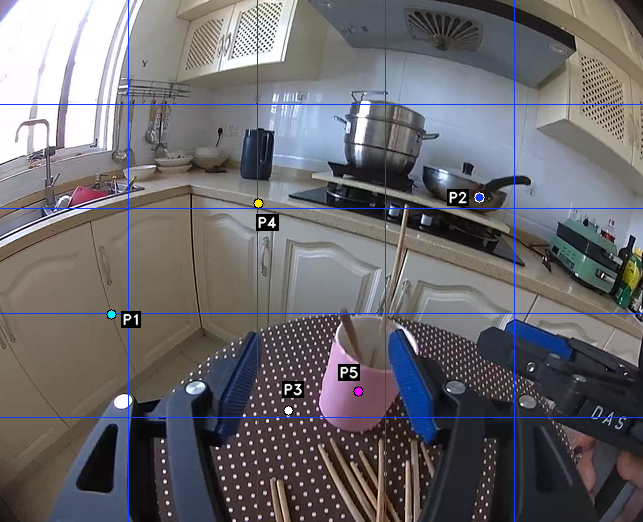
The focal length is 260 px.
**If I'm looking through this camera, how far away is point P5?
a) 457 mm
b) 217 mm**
b

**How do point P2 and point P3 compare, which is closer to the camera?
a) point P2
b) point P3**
b

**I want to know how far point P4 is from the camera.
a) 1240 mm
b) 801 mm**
b

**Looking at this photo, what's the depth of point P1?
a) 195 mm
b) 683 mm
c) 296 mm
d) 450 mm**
b

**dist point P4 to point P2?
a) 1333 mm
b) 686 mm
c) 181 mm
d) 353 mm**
b

